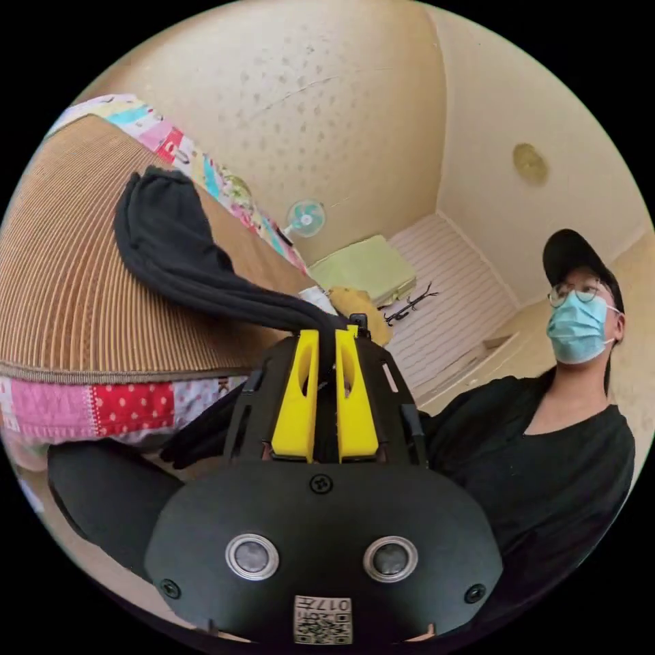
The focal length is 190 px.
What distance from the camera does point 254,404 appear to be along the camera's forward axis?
7.4 cm

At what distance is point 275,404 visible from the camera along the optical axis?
0.075 metres

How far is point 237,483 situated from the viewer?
4.3 cm

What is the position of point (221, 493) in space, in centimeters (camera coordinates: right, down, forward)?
(-3.2, 4.7, 3.9)

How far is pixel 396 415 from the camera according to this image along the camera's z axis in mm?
72

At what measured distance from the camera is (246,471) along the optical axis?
46 millimetres

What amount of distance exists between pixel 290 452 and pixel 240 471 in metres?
0.019

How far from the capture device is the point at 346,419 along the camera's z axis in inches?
2.80

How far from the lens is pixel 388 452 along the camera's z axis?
0.196 feet

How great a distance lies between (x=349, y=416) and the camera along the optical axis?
7.2cm

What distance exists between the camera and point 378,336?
73.9 cm

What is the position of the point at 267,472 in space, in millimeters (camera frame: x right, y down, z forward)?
(-19, 41, 47)

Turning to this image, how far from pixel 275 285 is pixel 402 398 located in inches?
29.27

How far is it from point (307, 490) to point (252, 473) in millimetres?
17

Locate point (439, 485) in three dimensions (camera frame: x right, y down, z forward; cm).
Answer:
(3.3, 4.6, 4.3)

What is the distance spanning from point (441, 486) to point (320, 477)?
3.8 centimetres
